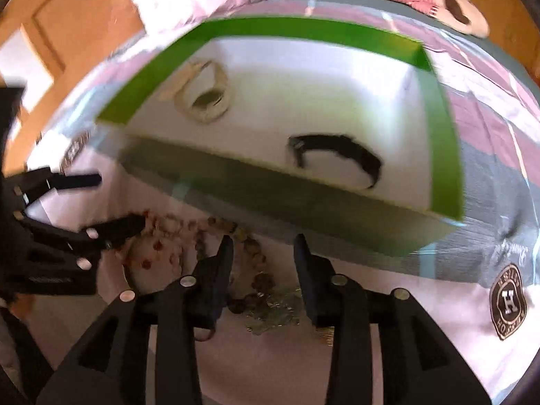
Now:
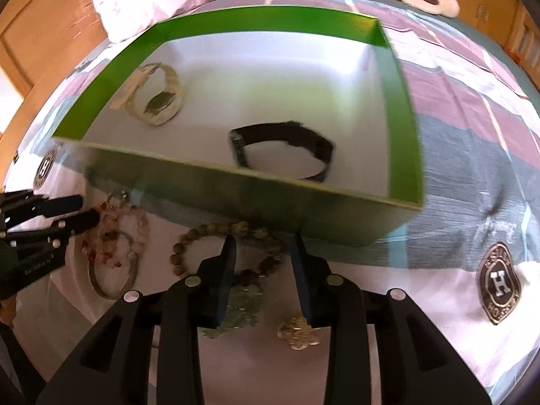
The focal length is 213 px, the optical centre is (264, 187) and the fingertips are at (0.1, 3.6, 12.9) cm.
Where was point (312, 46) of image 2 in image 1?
[357, 61]
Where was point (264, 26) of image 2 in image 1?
[309, 36]
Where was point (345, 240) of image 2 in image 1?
[385, 249]
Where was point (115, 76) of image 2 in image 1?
[162, 68]
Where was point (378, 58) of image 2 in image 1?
[420, 80]
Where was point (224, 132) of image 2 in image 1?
[280, 137]
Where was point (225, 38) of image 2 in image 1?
[272, 44]
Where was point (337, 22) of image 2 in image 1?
[381, 41]
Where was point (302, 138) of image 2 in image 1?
[353, 152]
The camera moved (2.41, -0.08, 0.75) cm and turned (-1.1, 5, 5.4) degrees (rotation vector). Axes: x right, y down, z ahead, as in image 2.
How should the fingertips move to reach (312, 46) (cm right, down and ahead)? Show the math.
In image 1: (357, 61)
Lens distortion: too large to triangulate
Estimated depth ≈ 19.3 cm
Right of the camera ≈ 5.3 cm
Down from the camera ≈ -15.6 cm
From the fingertips = (right, down, depth) - fingertips = (5.3, -15.6, 19.3) - (0.1, 3.6, 12.9) = (5.2, -19.2, 6.4) cm
Is that point where the fingertips would close? no
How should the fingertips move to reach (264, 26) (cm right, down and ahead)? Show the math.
In image 1: (309, 36)
Lens distortion: too large to triangulate
Estimated depth ≈ 18.5 cm
Right of the camera ≈ 0.0 cm
Down from the camera ≈ -17.8 cm
From the fingertips = (right, down, depth) - fingertips = (0.0, -17.8, 18.5) - (0.1, 3.6, 12.9) = (-0.1, -21.4, 5.6) cm
Is that point where the fingertips would close? no
